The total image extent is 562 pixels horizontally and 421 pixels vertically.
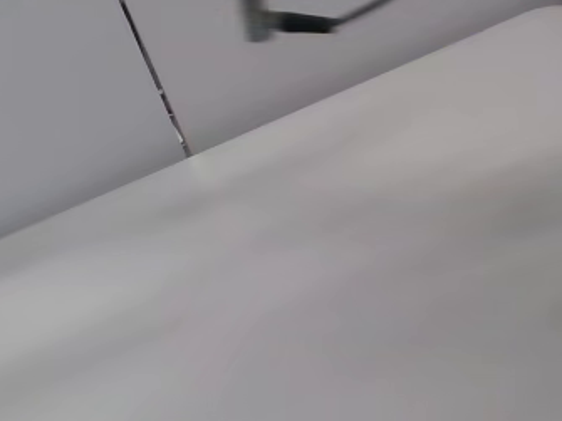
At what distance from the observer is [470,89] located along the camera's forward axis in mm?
758

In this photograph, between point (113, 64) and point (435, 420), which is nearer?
point (435, 420)

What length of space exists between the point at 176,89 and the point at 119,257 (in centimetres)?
18.6

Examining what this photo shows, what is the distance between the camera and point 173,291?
623mm

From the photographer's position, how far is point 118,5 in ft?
2.612

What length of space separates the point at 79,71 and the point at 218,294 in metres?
0.289

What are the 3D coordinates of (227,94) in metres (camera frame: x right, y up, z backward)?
(-0.044, 0.096, -0.844)

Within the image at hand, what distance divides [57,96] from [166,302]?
0.876ft

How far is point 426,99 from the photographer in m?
0.772

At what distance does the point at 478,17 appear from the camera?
88.3cm

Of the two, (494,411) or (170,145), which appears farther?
(170,145)

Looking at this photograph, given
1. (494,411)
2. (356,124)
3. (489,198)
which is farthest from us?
(356,124)

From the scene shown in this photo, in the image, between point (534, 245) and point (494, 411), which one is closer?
point (494, 411)

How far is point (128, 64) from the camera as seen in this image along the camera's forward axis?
0.817 meters

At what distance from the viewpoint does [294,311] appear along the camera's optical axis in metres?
0.550

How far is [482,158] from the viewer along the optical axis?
64.1 cm

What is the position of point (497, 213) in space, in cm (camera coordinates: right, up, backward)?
(12.2, -0.2, -56.6)

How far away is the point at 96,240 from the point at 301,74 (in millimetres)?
230

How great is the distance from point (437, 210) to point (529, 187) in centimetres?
5.6

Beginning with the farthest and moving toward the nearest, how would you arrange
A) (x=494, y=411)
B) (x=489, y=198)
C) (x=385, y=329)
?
(x=489, y=198) → (x=385, y=329) → (x=494, y=411)

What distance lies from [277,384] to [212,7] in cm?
40.9

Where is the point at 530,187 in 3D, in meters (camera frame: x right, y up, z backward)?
(0.145, 0.013, -0.581)

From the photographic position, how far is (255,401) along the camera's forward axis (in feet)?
1.588
